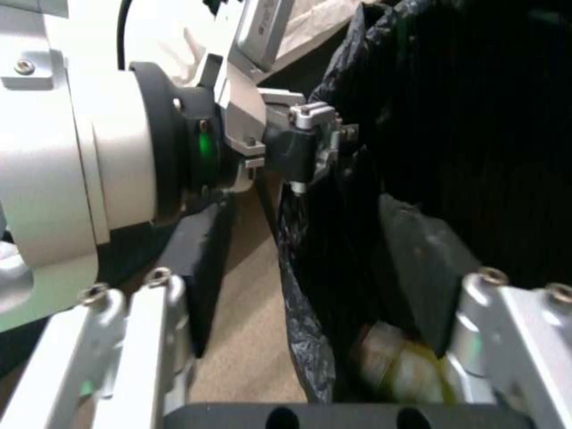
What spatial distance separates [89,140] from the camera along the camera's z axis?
0.499 ft

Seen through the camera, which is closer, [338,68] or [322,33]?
[338,68]

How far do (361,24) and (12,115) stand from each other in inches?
9.81

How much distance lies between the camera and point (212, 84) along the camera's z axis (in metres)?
0.207

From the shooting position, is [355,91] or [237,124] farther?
[355,91]

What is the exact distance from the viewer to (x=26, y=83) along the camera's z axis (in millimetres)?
142

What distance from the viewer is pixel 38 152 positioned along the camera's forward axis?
5.51 inches

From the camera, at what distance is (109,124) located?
0.159 meters

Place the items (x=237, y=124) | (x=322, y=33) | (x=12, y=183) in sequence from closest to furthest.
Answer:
(x=12, y=183) → (x=237, y=124) → (x=322, y=33)

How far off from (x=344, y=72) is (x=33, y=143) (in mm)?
225

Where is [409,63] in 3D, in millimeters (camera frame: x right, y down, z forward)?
(115, -107, 274)

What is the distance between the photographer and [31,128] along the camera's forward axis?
14.0cm

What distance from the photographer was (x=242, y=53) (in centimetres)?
19.9

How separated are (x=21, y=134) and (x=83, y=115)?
26 mm

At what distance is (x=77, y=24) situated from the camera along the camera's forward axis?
39.5cm

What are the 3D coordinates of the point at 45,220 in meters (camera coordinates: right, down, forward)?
(-0.122, 0.002, 0.145)

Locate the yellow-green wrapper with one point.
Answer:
(405,369)

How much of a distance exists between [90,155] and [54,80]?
32 millimetres
